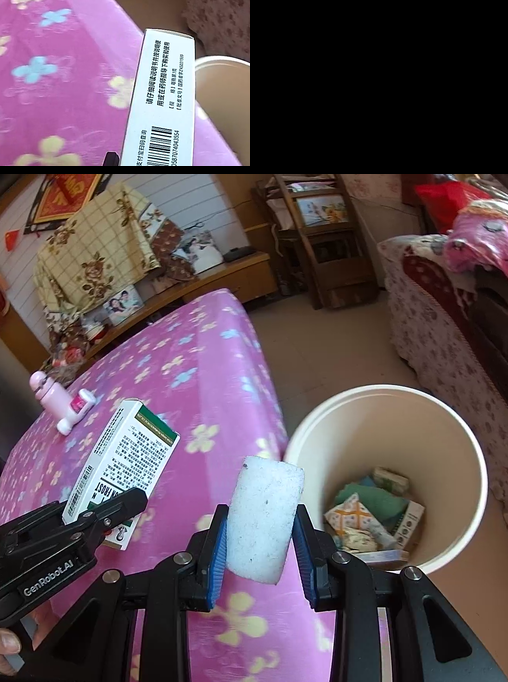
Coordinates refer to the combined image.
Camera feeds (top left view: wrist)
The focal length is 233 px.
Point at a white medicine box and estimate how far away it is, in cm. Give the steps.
Position in the image: (156, 137)
Opposite edges: (124, 138), (193, 145)
Size in the image = √((193 - 124)² + (145 - 138)²) = 69 px
True size ≈ 2.6 cm
Distance = focal length · true size / size in the image = 233 · 2.6 / 69 = 8.8 cm
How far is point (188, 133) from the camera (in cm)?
8.8
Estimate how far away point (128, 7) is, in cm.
106.4
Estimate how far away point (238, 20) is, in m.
0.695
